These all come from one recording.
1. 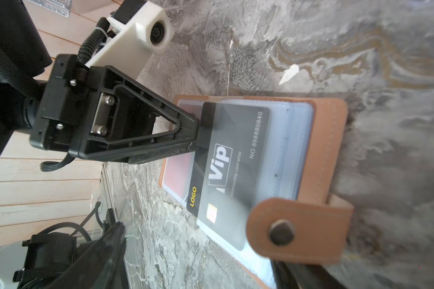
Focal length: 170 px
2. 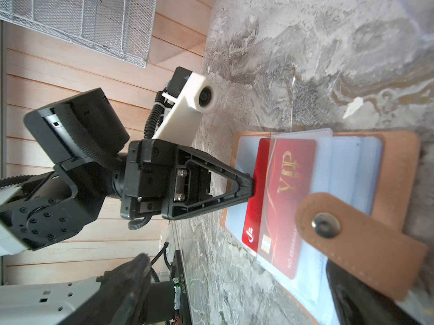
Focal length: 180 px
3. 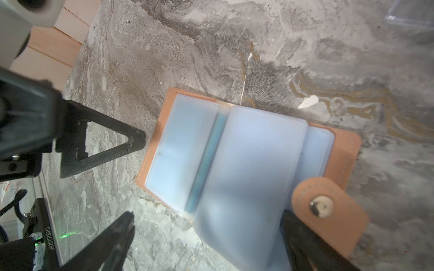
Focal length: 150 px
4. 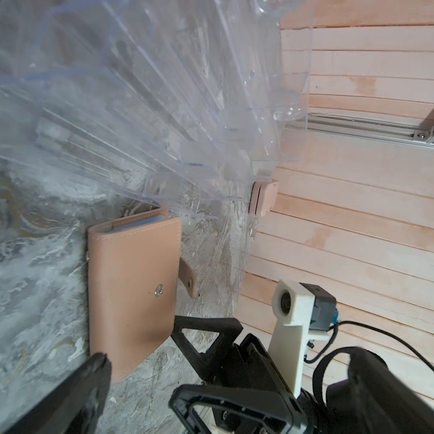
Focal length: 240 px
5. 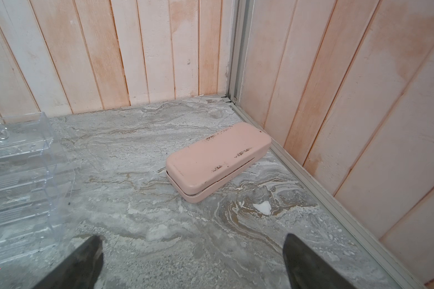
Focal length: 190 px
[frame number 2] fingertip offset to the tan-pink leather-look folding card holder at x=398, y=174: 7 cm right, 5 cm up and 1 cm forward
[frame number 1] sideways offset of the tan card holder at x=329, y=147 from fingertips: 6 cm right
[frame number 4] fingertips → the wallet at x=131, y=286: 10 cm
